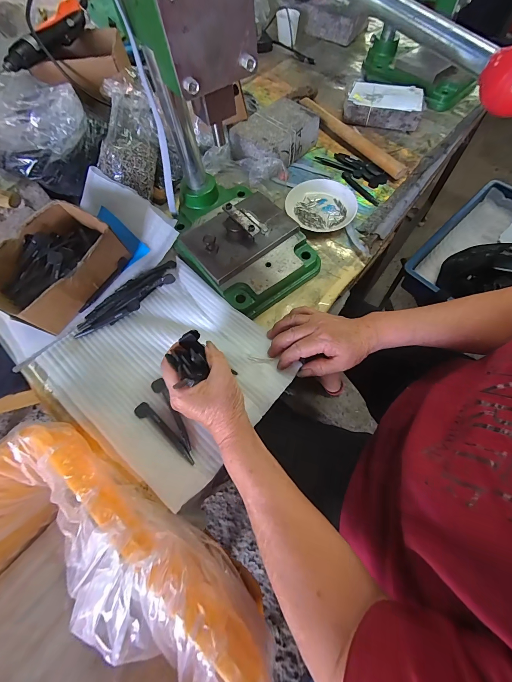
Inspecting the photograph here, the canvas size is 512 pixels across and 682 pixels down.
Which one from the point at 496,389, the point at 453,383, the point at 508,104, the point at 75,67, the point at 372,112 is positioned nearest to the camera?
the point at 508,104

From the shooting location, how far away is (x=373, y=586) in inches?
10.46

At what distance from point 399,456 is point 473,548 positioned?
17.2 cm

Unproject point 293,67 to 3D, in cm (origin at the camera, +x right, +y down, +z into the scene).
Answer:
(9.5, -68.3, 63.8)

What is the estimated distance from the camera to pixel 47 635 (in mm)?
453

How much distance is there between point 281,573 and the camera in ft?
0.88

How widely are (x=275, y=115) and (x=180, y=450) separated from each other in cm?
56.5

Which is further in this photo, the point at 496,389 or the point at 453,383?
the point at 453,383

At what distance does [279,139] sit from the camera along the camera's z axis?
0.47m

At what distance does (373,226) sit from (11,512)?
605mm

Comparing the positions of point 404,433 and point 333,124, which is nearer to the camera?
point 404,433

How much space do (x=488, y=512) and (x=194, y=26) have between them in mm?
378

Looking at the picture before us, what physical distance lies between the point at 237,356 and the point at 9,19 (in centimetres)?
82.1

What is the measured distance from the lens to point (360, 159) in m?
0.51

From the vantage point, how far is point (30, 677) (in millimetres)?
436

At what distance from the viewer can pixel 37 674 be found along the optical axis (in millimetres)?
436

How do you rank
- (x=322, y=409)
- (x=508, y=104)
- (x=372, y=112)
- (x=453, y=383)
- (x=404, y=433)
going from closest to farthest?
1. (x=508, y=104)
2. (x=453, y=383)
3. (x=404, y=433)
4. (x=372, y=112)
5. (x=322, y=409)

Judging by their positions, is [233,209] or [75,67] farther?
[75,67]

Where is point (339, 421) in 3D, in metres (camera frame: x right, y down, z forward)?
(0.242, 0.213, 0.870)

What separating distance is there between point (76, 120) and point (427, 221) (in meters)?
1.13

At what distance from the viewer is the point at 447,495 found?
22.2 centimetres

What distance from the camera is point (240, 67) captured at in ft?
0.72

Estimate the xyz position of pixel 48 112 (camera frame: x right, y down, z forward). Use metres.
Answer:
(-0.290, -0.326, 0.390)
